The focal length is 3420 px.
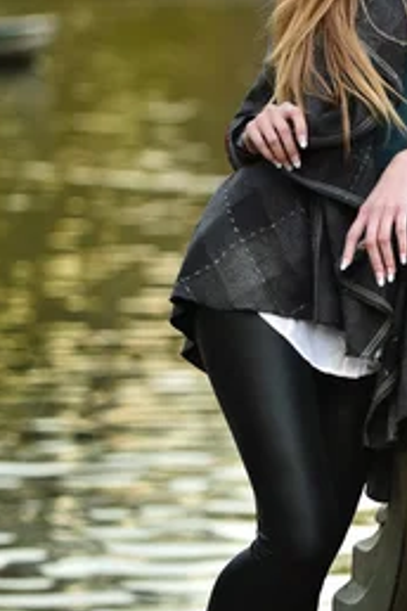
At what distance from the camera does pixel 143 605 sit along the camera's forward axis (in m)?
8.55

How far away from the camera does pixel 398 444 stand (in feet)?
15.9

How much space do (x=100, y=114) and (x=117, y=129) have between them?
2.19m

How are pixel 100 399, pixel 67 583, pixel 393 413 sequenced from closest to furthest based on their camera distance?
1. pixel 393 413
2. pixel 67 583
3. pixel 100 399

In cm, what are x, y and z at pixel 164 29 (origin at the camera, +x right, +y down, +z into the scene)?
(-65, -460, 5708)

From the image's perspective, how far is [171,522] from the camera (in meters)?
9.92

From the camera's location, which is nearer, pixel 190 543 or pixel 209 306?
pixel 209 306

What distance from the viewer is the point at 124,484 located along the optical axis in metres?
10.7

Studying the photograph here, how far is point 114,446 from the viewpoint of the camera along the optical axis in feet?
37.8

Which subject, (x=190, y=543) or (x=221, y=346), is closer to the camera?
(x=221, y=346)

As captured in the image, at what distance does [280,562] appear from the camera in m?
4.71

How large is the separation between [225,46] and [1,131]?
20.2m

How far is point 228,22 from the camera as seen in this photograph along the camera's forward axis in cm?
6138

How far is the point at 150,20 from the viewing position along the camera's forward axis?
2435 inches

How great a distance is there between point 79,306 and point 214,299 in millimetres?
11513

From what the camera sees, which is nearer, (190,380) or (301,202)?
(301,202)

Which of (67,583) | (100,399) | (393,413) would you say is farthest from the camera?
(100,399)

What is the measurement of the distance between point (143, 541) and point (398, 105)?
192 inches

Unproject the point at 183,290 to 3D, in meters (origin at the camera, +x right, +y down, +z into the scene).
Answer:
(-0.03, -0.02, 4.79)

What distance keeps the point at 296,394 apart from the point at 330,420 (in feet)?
0.30

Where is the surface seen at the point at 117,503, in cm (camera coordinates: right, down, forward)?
(-26, 60, 1030)

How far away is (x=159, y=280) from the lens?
17.5 m

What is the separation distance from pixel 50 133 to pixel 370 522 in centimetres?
2079
